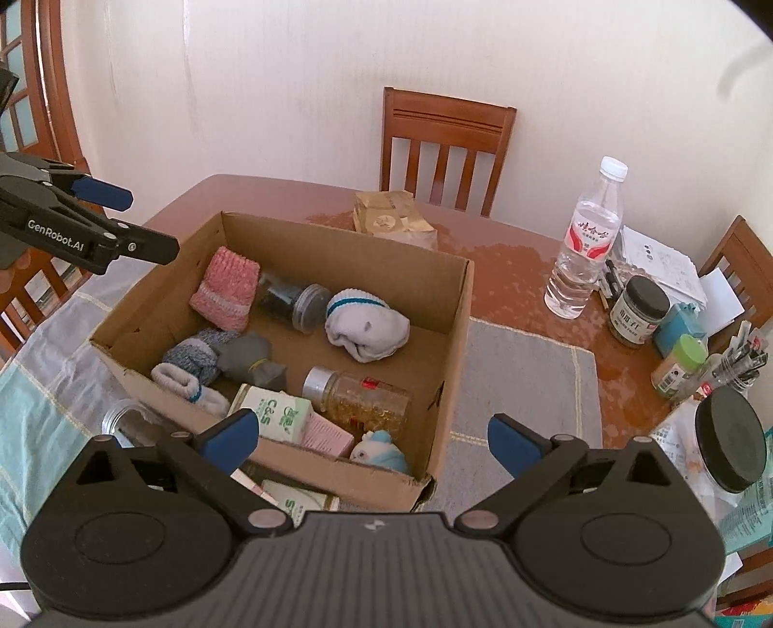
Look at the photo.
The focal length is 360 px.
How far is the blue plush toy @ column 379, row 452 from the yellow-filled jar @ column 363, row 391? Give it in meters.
0.058 m
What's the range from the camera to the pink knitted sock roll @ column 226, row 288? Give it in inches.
13.8 in
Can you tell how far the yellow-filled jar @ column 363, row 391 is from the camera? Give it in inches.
11.7 in
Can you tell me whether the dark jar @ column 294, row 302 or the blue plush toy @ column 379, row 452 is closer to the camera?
the blue plush toy
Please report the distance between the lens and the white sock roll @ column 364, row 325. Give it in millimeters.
343 mm
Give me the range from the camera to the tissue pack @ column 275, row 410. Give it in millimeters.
271 mm
